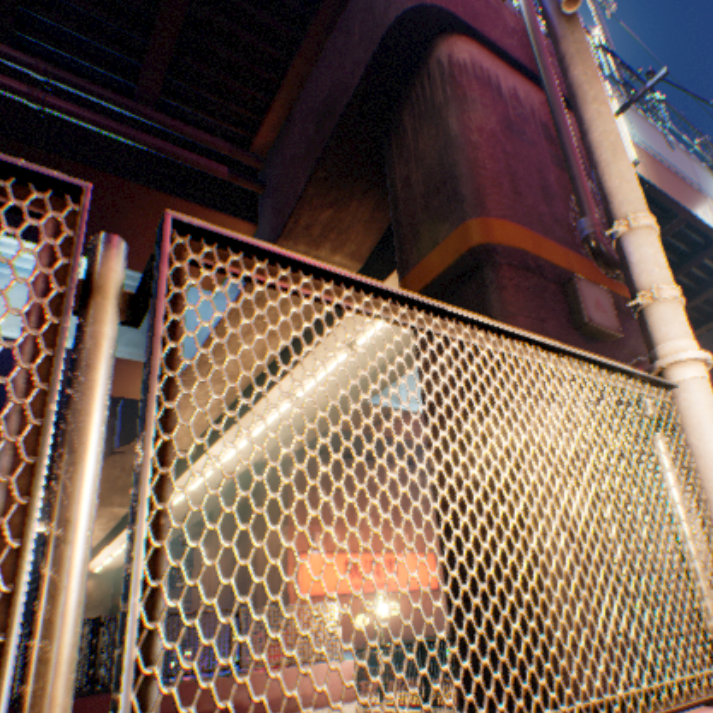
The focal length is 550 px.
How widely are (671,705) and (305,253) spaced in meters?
7.96

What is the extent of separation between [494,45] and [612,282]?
3332 mm

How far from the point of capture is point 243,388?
42.1 feet

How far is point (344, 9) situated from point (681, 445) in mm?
7846

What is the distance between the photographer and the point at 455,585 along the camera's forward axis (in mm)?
4663

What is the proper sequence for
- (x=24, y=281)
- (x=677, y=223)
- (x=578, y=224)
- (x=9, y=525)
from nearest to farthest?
(x=9, y=525) < (x=24, y=281) < (x=578, y=224) < (x=677, y=223)

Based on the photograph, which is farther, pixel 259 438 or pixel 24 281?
pixel 259 438

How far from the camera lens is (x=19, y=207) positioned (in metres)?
1.14

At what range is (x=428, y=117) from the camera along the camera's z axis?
650 centimetres

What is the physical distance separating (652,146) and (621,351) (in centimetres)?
856

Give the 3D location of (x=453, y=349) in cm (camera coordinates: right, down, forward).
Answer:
(100, -5, 539)

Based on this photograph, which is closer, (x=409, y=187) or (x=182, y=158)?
(x=409, y=187)

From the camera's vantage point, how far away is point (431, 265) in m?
5.82

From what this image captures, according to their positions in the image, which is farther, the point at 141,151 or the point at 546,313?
the point at 141,151

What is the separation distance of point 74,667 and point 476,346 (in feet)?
4.18

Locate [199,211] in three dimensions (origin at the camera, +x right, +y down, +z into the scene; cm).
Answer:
(-237, -222, 911)

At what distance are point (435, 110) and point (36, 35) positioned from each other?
18.9ft

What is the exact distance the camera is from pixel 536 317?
5.10 metres

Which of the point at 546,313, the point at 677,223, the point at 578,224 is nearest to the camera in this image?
the point at 546,313

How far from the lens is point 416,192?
639cm

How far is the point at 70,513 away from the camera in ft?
3.50

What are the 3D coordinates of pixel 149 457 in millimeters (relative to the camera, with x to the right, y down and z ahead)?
(-354, 181, 994)

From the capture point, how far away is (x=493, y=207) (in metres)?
5.52
